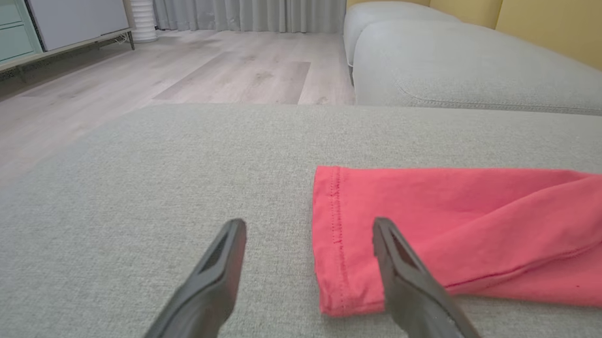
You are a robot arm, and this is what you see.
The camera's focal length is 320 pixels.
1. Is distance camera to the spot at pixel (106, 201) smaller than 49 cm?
yes
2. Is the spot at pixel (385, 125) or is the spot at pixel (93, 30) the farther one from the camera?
the spot at pixel (93, 30)
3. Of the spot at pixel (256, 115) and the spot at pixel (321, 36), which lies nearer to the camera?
the spot at pixel (256, 115)
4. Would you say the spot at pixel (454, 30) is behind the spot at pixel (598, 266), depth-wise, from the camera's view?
yes
